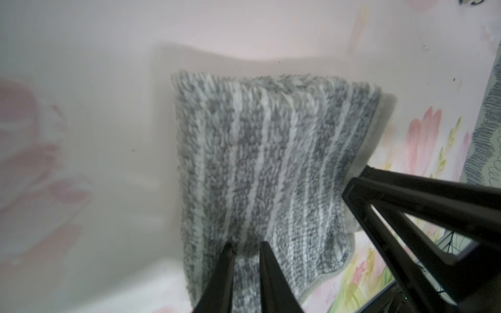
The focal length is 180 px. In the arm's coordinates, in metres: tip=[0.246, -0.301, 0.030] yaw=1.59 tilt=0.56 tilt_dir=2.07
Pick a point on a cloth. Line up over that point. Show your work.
Cloth: at (284, 199)
Spot straight below the gripper: (246, 249)
Gap right in the picture ≈ 0.024 m
Gap up in the picture ≈ 0.023 m
Picture right, in the arm's axes = (cos(yaw), sin(yaw)) = (cos(1.59), sin(1.59)) = (-0.019, 1.000)
Picture up, in the arm's axes = (-sin(yaw), cos(yaw)) = (-1.000, -0.019)
Move = gap right · picture right + gap up · picture up = 0.024 · (-0.019, 1.000) + 0.023 · (-1.000, -0.019) = (-0.023, 0.024) m
Goal = tip + move = (0.246, -0.301) + (-0.023, 0.024) = (0.223, -0.277) m
Length of the move = √((-0.023)² + 0.024²) = 0.033 m
Already lined up (within 0.02 m)? 0.033 ≥ 0.02, so no
